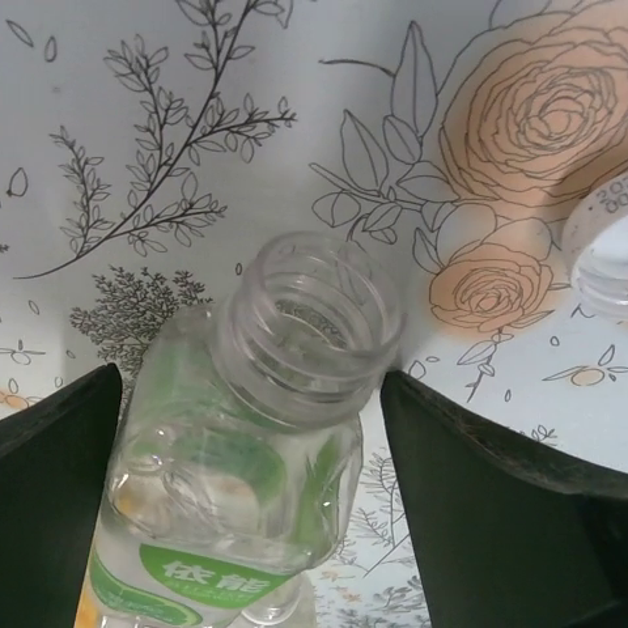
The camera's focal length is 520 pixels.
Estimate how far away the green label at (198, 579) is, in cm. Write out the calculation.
Physical size ≈ 3.2 cm
Edges: (144, 567), (266, 595)
Size in the image = sqrt((266 - 144)^2 + (595 - 567)^2) = 125 px
Depth = focal length * physical size / size in the image = 520 * 3.2 / 125 = 13.3 cm
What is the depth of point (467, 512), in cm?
8.7
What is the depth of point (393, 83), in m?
0.09
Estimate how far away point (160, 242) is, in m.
0.12
